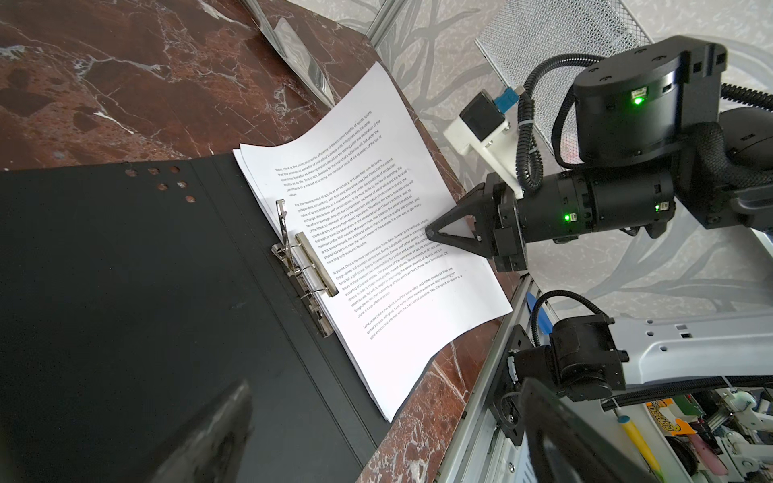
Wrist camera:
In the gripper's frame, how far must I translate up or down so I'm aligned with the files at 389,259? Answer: down 8.5 centimetres
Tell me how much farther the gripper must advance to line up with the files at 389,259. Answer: 23.3 centimetres
